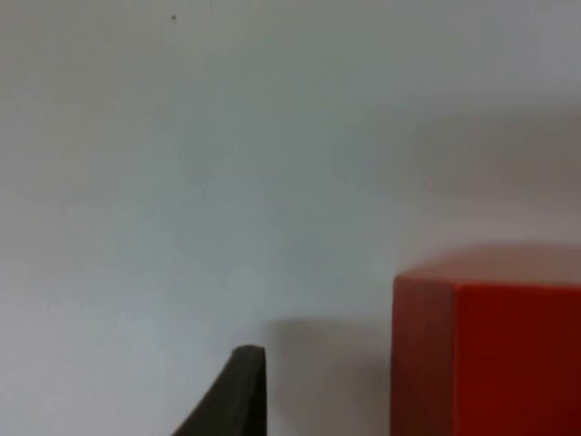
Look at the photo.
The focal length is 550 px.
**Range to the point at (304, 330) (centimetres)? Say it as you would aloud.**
fourteen centimetres

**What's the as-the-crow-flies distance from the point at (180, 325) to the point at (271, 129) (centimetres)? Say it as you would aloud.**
five centimetres

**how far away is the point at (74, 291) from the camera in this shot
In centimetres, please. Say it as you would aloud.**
fourteen centimetres

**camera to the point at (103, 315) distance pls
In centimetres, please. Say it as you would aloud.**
fourteen centimetres

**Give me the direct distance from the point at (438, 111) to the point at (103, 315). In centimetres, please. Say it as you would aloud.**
ten centimetres

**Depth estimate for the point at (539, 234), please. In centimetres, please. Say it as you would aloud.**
fourteen centimetres

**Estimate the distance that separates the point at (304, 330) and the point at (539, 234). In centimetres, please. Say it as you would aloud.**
six centimetres

